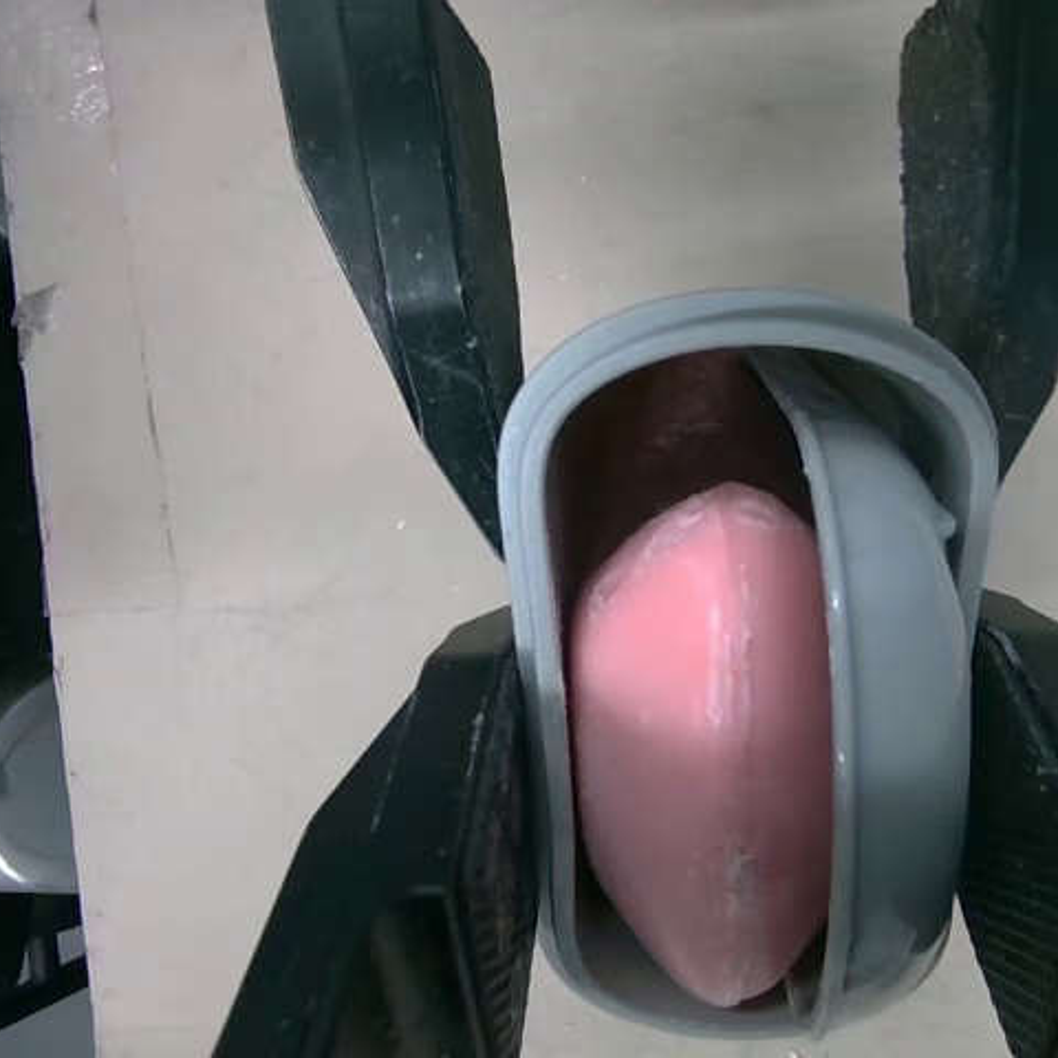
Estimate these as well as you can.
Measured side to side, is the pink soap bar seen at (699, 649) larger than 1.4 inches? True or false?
false
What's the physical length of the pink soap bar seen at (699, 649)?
1.6 inches
